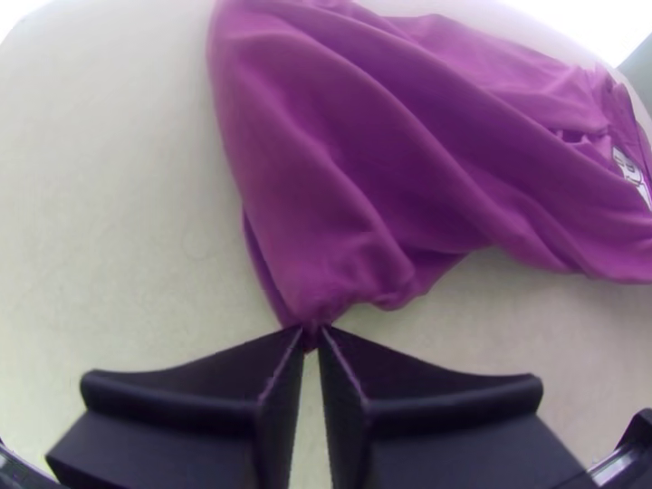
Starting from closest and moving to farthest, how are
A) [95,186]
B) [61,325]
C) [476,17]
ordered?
1. [61,325]
2. [95,186]
3. [476,17]

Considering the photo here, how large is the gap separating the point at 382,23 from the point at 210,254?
0.186 m

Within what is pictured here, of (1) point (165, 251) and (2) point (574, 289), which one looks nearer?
(1) point (165, 251)

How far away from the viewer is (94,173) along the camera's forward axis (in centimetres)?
12.6

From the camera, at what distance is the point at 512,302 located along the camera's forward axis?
5.83 inches

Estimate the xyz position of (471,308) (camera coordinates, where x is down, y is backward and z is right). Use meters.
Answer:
(0.031, -0.142, 0.073)

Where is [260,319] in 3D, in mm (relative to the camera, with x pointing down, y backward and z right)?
(31, -123, -27)

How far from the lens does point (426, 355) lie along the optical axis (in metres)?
0.131

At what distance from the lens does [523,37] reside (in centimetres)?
26.1

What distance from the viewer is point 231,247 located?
12.9 centimetres

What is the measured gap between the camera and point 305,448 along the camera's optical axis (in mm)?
110

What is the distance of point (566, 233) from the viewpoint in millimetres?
148

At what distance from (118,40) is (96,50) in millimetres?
18

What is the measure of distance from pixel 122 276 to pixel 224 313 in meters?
0.050

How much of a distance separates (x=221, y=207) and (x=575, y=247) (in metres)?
0.202

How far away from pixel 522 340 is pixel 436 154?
4.39 inches

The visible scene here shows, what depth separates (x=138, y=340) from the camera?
4.33 inches

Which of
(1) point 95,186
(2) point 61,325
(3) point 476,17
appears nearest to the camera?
(2) point 61,325

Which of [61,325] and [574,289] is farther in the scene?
[574,289]

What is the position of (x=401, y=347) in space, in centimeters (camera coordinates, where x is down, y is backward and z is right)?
(4.5, -13.0, 3.4)

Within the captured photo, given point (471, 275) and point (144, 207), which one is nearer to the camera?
point (144, 207)

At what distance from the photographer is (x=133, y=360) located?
0.351 feet

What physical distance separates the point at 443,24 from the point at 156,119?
0.760ft
